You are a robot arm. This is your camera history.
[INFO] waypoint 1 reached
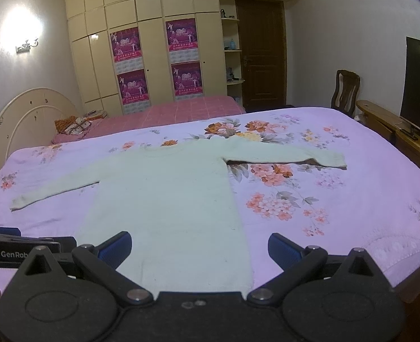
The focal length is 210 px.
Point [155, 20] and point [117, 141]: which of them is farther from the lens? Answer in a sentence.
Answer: That's point [155, 20].
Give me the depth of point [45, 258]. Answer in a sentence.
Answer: The camera is 0.06 metres from point [45, 258].
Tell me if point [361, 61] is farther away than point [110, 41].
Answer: No
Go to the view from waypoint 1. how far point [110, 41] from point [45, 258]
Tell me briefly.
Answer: Looks like 3.05 metres.
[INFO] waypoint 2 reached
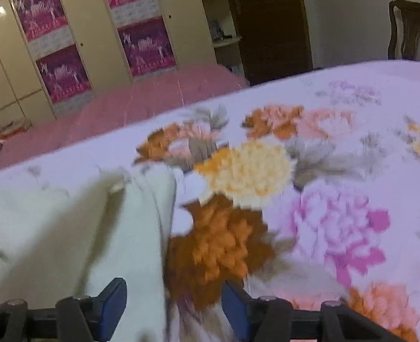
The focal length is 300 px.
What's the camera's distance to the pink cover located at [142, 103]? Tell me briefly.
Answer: Around 1.54 metres.
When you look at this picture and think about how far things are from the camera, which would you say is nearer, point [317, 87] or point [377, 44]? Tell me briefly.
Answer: Point [317, 87].
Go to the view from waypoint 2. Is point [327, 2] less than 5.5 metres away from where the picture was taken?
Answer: Yes
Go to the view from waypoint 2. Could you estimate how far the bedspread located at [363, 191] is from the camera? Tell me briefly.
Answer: Approximately 0.26 metres.
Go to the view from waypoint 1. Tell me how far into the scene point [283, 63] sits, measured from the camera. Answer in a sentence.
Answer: The camera is 3.12 metres from point [283, 63].
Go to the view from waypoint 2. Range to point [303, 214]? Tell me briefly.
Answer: Around 0.26 metres.
